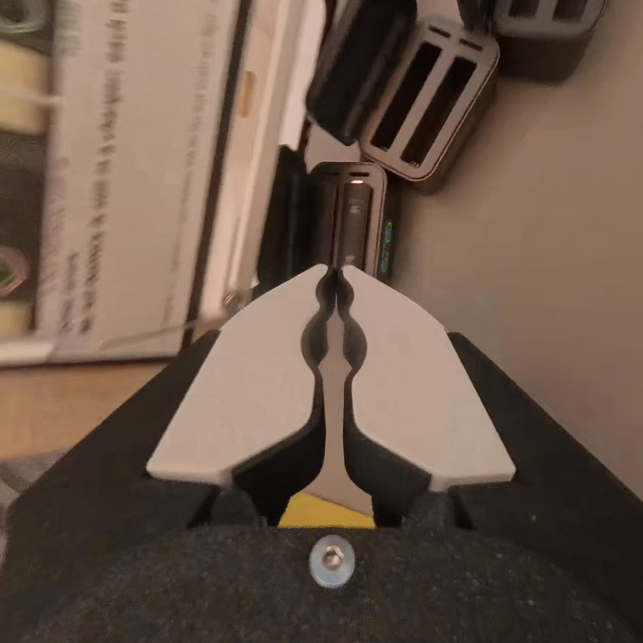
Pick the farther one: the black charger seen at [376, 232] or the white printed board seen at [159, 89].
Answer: black charger
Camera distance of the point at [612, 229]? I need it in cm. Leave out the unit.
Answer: 20
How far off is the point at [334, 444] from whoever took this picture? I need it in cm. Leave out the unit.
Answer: 30
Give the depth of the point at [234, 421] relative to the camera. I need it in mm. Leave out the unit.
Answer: 74
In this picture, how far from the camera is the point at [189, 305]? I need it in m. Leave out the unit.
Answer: 0.19
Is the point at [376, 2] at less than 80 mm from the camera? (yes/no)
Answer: No
